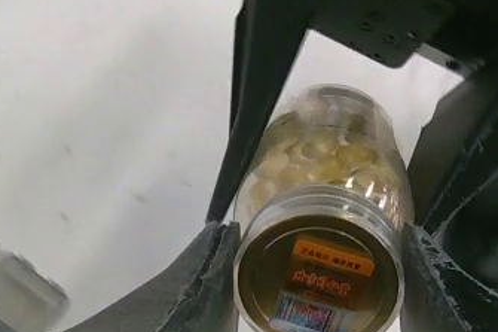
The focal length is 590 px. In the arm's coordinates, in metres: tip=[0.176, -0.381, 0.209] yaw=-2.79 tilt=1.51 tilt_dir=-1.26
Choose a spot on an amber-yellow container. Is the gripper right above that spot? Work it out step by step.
Amber-yellow container: pixel (324, 201)
Where the gripper would land: (323, 237)
Gap right in the image: about -0.008 m
Gap up in the image: about -0.001 m
Image right, in the arm's axes = (cos(yaw), sin(yaw)) = (cos(-2.79), sin(-2.79)) = (-0.939, -0.344)
Image up, in the arm's axes = (-sin(yaw), cos(yaw)) = (0.344, -0.939)
Move = gap right * image right + gap up * image up = -0.008 * (-0.939, -0.344) + (-0.001) * (0.344, -0.939) = (0.007, 0.004) m
Goal = tip + move = (0.176, -0.381) + (0.007, 0.004) = (0.183, -0.377) m
Distance to move = sqrt(0.007^2 + 0.004^2) = 0.008 m
Lined up (within 0.02 m)? 0.008 < 0.02, so yes
